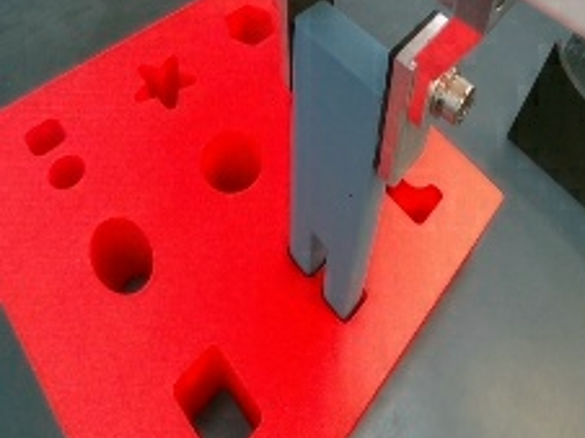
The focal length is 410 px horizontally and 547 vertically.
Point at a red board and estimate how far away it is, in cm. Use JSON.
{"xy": [161, 159], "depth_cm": 22.7}
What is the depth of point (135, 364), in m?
0.176
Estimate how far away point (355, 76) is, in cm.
12.2
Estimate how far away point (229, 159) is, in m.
0.253
